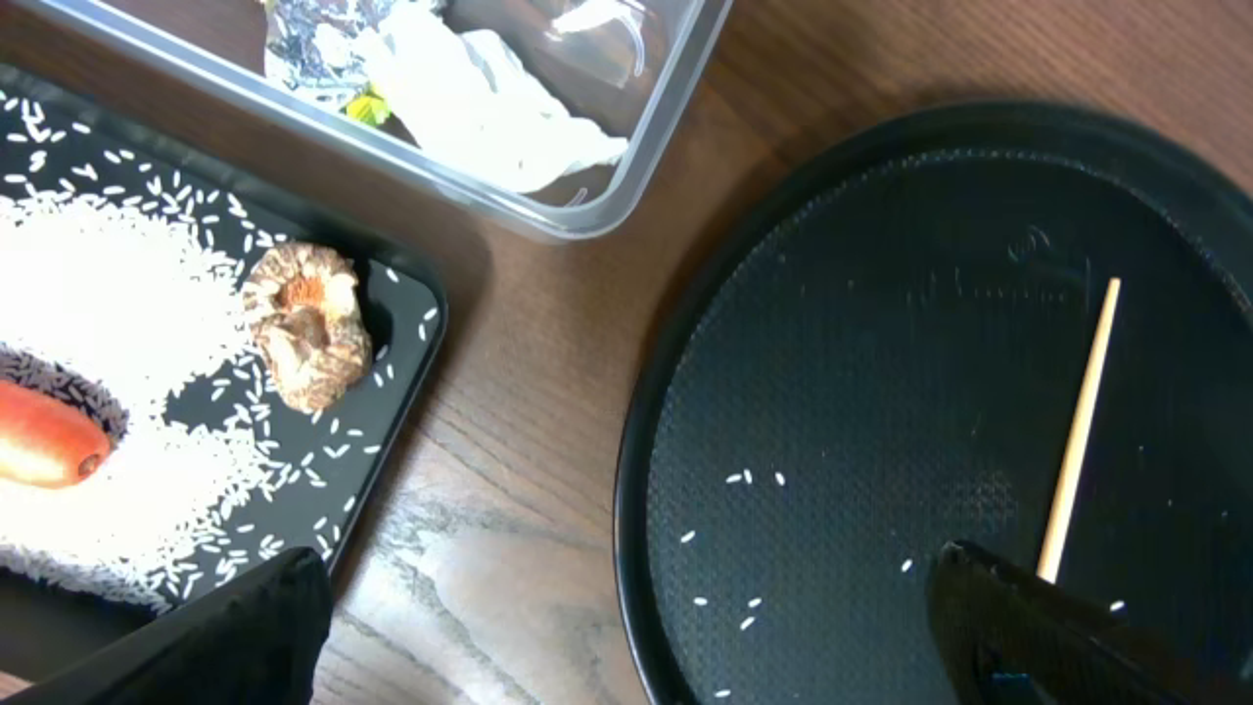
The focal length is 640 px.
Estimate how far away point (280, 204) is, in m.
0.257
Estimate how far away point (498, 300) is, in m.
0.270
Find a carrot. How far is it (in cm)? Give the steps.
Pixel: (53, 443)
Edges: (38, 484), (58, 402)
Size in the image = √((58 − 38)² + (484 − 402)²) = 84 px
Physical size ≈ 3.0 cm
Depth = focal length × physical size ÷ size in the image = 640 × 3.0 ÷ 84 = 22.9 cm
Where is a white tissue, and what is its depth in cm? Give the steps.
Pixel: (494, 128)
Edges: (438, 159), (519, 60)
Size in the image = √((519 − 438)² + (159 − 60)²) = 128 px
Physical size ≈ 5.1 cm
Depth = focal length × physical size ÷ size in the image = 640 × 5.1 ÷ 128 = 25.5 cm
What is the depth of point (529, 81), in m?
0.252
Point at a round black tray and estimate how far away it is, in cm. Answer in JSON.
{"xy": [864, 369], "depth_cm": 28.6}
